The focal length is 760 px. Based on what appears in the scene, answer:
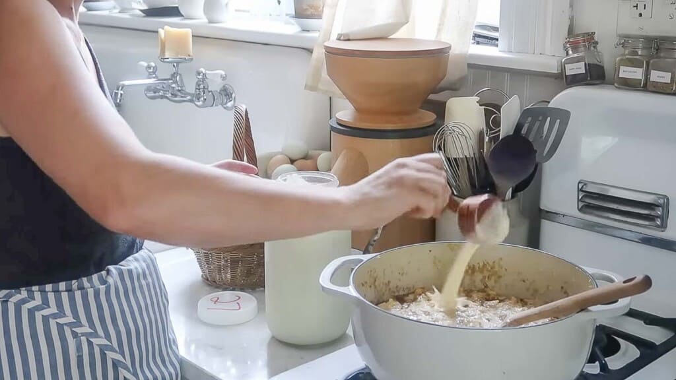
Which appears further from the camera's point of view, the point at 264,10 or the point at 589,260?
the point at 264,10

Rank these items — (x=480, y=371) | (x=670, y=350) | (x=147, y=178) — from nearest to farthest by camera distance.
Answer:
1. (x=147, y=178)
2. (x=480, y=371)
3. (x=670, y=350)

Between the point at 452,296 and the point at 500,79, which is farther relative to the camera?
the point at 500,79

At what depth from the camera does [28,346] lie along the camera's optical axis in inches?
32.1

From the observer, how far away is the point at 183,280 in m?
1.23

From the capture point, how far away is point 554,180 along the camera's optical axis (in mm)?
1061

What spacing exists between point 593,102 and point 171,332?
63 centimetres

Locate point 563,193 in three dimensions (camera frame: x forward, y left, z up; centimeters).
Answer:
(105, -31, -1)

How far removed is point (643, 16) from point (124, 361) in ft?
2.58

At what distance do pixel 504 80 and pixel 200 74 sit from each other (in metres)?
0.69

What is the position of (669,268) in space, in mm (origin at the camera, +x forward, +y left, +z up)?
(975, -425, -101)

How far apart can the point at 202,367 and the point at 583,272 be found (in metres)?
0.47

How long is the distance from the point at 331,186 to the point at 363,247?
24cm

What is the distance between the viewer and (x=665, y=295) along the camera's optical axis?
99 cm

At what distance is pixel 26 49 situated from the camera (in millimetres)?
608

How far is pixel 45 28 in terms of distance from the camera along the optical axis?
0.62 metres

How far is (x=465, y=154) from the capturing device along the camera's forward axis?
3.56ft

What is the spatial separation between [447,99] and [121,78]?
3.86ft

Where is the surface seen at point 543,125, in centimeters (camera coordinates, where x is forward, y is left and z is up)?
(103, -28, 9)

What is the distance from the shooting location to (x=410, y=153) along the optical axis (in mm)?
1179

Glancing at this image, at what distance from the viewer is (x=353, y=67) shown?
1148 millimetres

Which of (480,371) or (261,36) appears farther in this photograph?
(261,36)

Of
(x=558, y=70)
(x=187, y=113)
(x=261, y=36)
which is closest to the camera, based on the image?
(x=558, y=70)
